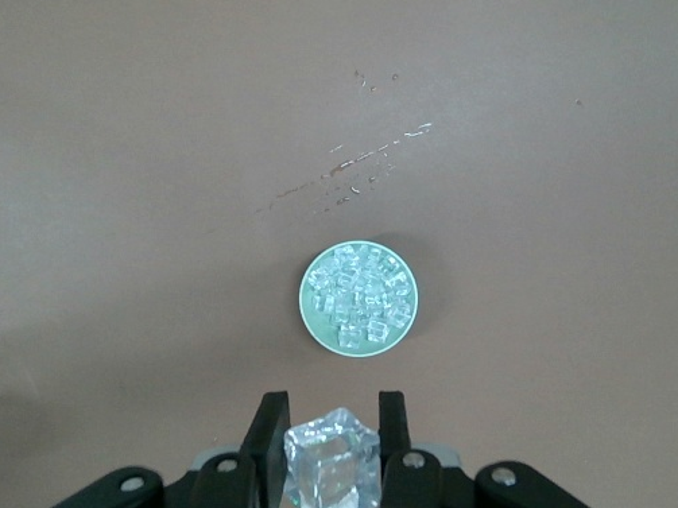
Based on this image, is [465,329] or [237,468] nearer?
[237,468]

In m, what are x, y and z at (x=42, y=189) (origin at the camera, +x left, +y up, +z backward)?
(0.360, 0.079, -0.647)

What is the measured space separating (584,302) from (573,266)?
0.048 meters

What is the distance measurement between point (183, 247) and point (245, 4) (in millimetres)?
299

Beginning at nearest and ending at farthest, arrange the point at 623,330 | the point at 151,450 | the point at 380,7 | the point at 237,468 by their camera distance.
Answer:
the point at 237,468, the point at 380,7, the point at 623,330, the point at 151,450

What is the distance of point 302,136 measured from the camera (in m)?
0.623

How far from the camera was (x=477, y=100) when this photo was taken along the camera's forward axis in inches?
23.87

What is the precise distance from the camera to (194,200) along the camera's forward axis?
640 millimetres

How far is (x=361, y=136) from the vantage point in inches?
24.39

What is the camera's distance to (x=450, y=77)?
60.4 centimetres

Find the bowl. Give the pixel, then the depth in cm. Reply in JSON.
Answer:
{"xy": [360, 295], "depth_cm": 61.5}

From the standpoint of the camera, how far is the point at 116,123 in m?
0.631

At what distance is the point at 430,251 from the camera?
2.085 feet

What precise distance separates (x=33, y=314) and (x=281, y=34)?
0.462 metres

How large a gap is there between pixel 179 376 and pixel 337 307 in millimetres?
225

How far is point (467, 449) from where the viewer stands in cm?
67.0

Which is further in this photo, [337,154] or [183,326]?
[183,326]

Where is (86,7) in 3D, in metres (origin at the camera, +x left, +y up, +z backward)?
(0.297, 0.291, -0.613)
